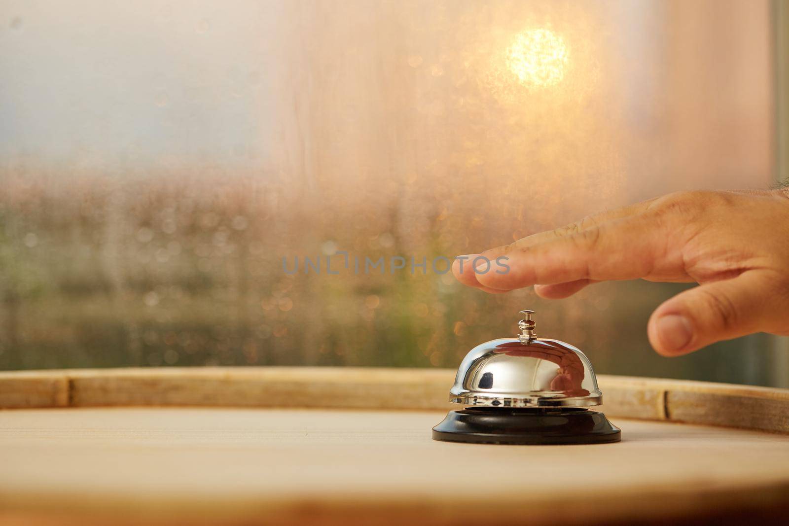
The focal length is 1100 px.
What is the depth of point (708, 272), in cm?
52.3
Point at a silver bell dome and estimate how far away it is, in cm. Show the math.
Pixel: (526, 374)
Opposite edges: (458, 372), (594, 375)
Size in pixels = sqrt((594 - 458)^2 + (375 - 372)^2) = 136 px
True size ≈ 6.3 cm
Depth = focal length * true size / size in pixels = 1100 * 6.3 / 136 = 51.0 cm
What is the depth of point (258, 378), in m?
0.725
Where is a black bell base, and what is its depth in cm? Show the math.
Pixel: (526, 426)
Opposite edges: (433, 427), (618, 427)
Size in pixels = 618 - 433 = 185 px
True size ≈ 8.3 cm
Depth = focal length * true size / size in pixels = 1100 * 8.3 / 185 = 49.4 cm
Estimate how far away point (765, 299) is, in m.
0.476
